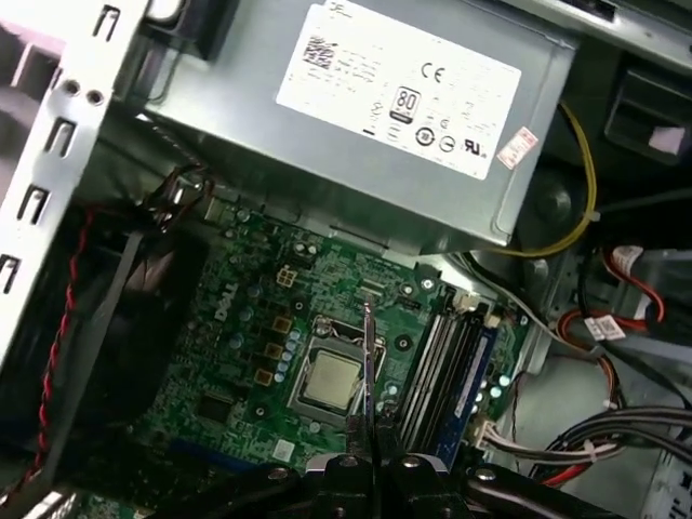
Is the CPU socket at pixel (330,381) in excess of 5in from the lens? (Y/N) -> Y
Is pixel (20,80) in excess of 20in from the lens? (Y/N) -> N
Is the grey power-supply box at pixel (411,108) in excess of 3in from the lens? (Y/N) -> Y
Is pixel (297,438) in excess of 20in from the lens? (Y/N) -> N
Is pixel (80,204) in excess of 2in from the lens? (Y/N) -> Y
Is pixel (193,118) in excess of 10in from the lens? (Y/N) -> N
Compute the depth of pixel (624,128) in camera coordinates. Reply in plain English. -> The camera is 6.3in from pixel (624,128).
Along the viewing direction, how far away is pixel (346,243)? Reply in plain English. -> Its depth is about 11.5in.
